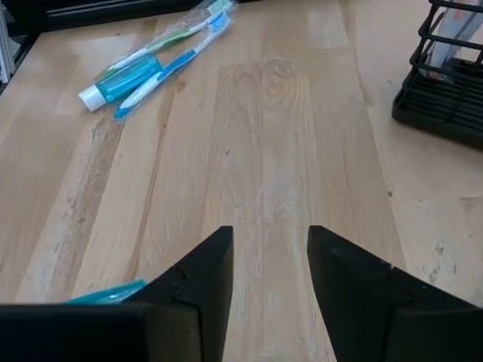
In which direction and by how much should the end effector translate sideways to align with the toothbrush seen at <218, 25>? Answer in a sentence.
With respect to the gripper tips, the lateral displacement of the toothbrush seen at <218, 25> is 3.5 centimetres to the left.
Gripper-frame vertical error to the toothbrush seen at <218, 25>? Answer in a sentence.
The gripper's vertical error to the toothbrush seen at <218, 25>, expressed in its own frame, is 9.6 centimetres up.
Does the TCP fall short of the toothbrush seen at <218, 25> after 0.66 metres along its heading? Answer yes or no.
no
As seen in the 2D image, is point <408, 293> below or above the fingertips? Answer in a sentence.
Point <408, 293> appears below the fingertips in the 2D image.
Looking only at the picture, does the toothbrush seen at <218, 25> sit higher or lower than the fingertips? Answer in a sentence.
In the picture, the toothbrush seen at <218, 25> appears higher than the fingertips.
